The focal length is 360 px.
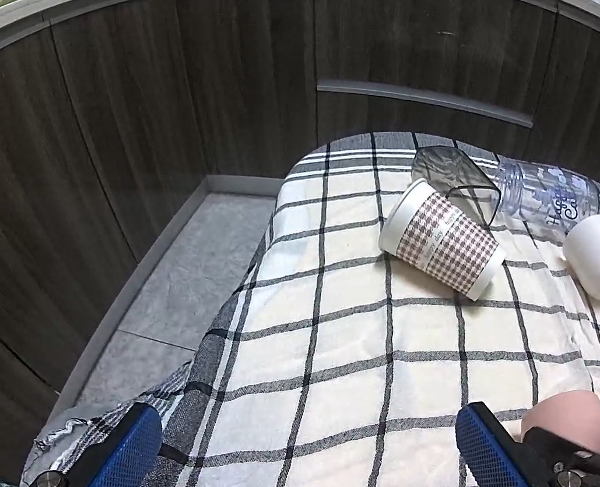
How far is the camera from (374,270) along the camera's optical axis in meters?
0.305

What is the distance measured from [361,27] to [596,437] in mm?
917

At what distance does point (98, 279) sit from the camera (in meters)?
0.746

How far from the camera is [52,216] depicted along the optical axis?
58.4 cm

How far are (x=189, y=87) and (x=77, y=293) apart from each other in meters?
0.671

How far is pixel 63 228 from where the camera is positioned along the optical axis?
619 millimetres

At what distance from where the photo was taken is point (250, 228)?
1.132 m

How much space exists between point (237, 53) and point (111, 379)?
2.996 ft

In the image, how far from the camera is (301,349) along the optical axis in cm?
24.8

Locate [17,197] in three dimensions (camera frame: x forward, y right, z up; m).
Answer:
(0.491, -0.499, 0.107)

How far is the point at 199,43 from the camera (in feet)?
2.912

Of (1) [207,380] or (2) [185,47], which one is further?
(2) [185,47]

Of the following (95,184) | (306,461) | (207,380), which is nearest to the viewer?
(306,461)

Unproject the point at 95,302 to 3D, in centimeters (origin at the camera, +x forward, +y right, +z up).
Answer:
(73.8, -48.3, -12.2)

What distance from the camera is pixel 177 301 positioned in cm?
92.3

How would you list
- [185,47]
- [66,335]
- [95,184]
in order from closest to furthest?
1. [66,335]
2. [95,184]
3. [185,47]

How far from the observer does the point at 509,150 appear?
856mm

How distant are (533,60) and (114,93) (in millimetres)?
995

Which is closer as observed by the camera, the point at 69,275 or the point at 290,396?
the point at 290,396

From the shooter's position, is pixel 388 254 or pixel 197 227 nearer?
pixel 388 254

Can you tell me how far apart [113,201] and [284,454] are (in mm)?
759

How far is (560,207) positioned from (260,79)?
84.6cm

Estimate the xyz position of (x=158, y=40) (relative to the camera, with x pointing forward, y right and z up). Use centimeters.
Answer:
(79.0, -36.7, 55.5)
